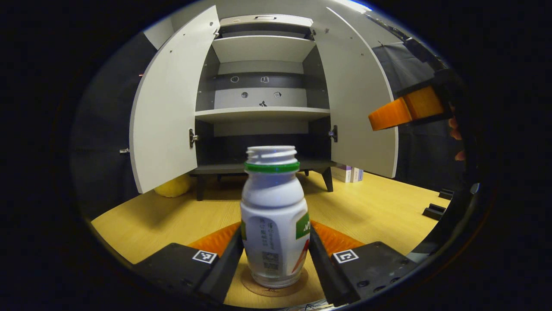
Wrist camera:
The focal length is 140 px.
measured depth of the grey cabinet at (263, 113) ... 44.3 cm
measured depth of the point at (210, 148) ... 55.9 cm
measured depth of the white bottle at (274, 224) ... 8.1 cm
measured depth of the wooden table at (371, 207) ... 33.3 cm
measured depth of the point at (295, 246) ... 8.5 cm
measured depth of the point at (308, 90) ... 65.3 cm
